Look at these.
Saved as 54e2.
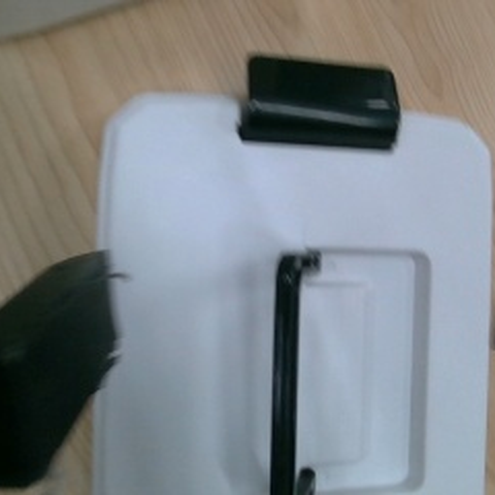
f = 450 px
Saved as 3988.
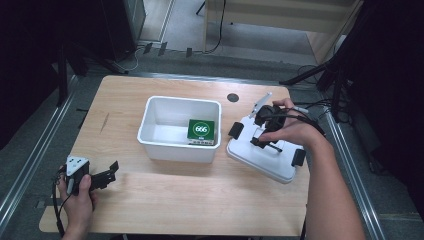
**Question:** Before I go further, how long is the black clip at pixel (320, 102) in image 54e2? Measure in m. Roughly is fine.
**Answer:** roughly 0.06 meters

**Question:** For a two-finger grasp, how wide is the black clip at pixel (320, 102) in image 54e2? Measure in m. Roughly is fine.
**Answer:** roughly 0.03 meters

